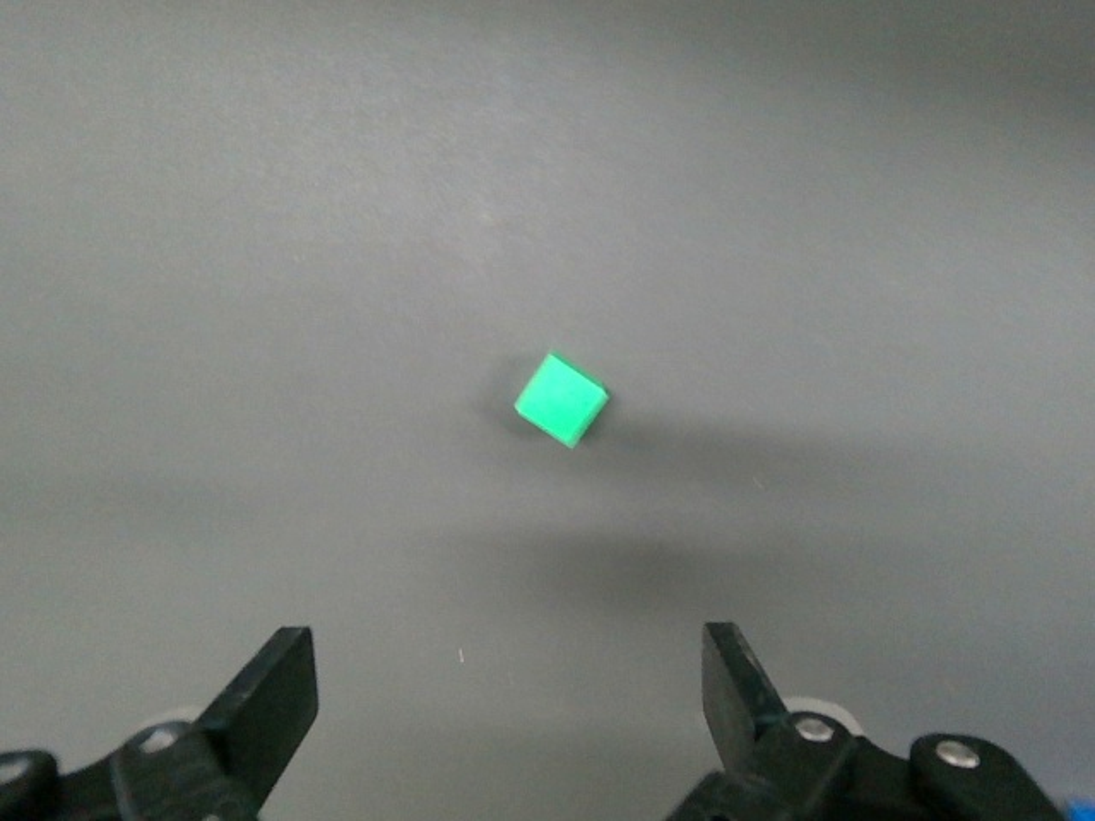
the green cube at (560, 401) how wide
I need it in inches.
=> 1.5 inches
